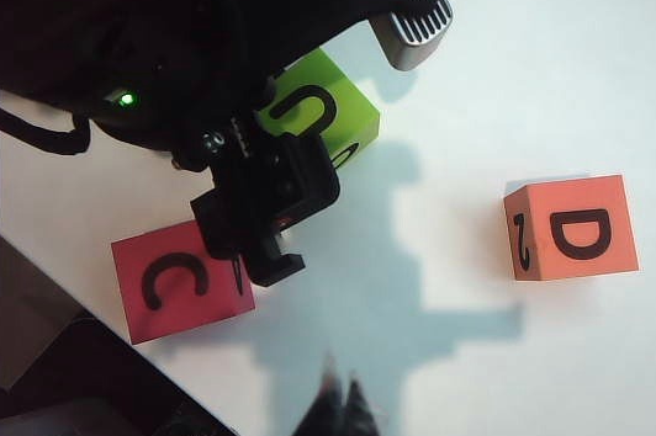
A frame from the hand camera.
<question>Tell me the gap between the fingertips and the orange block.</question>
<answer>Approx. 21.7 cm.</answer>
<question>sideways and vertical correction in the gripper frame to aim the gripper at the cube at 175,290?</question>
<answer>Left by 10.1 cm, then down by 10.9 cm.</answer>
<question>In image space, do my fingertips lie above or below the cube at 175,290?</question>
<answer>Below.</answer>
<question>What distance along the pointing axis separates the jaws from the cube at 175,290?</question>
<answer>Approx. 14.0 cm.</answer>
